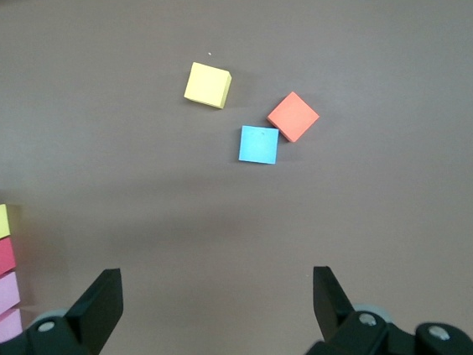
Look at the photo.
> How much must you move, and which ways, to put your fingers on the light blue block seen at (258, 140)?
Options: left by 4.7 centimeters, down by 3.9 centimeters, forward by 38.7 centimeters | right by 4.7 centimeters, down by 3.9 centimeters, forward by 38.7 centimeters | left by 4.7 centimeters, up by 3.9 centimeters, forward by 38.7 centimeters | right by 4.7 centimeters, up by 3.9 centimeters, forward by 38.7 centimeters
right by 4.7 centimeters, up by 3.9 centimeters, forward by 38.7 centimeters
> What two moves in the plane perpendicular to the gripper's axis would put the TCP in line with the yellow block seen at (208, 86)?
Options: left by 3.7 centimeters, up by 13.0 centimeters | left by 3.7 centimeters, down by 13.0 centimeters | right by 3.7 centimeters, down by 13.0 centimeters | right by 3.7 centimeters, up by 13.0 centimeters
left by 3.7 centimeters, up by 13.0 centimeters
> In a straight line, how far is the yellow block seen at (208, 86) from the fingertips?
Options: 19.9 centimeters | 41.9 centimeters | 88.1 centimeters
41.9 centimeters
